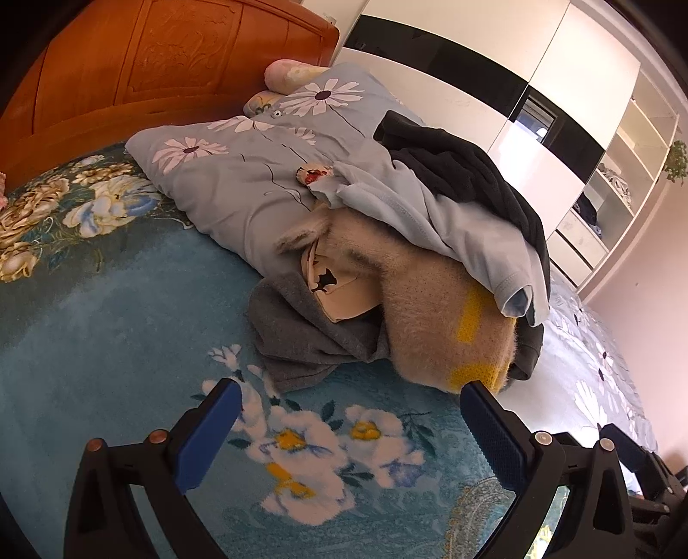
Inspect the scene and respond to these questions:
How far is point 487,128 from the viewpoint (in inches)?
40.07

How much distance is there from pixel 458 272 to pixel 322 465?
20.8cm

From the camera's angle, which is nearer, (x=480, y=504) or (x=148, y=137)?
(x=480, y=504)

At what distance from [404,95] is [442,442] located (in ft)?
4.999

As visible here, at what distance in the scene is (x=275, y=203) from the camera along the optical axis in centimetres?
35.0

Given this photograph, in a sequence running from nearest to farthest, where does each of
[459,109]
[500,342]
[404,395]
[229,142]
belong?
[500,342] → [404,395] → [229,142] → [459,109]

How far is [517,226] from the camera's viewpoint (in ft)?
0.777

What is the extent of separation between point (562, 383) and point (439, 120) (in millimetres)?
1313

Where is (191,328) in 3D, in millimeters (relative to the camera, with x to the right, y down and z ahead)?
(-168, 33, 252)

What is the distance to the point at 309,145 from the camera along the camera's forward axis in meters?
0.517

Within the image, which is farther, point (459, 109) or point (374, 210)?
point (459, 109)

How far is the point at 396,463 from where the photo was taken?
227mm

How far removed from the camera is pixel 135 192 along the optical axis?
33.6 centimetres

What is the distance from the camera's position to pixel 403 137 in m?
0.274

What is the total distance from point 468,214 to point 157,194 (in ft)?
1.574

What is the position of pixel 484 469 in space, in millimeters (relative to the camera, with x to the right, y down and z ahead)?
(173, 216, 249)

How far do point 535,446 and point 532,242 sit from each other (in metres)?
0.255

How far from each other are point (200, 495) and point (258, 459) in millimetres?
66

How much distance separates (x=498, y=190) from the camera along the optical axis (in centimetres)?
22.5

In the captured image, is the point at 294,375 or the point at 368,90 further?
the point at 368,90

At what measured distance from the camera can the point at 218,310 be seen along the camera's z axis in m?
0.275

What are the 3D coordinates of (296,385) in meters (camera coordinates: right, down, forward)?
(-0.048, 0.083, 0.237)

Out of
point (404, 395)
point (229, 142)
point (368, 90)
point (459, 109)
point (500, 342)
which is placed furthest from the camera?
point (459, 109)
